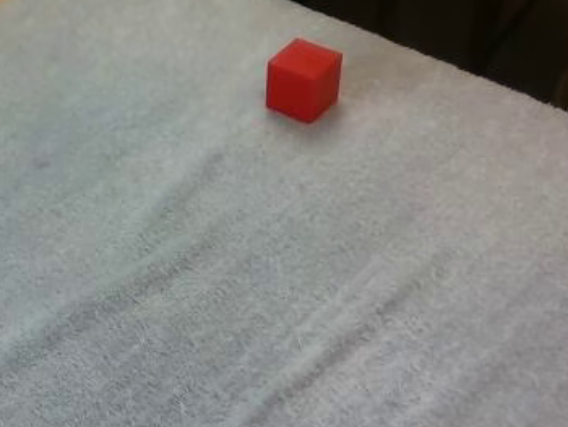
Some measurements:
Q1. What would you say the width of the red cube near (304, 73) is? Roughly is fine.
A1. 4 centimetres

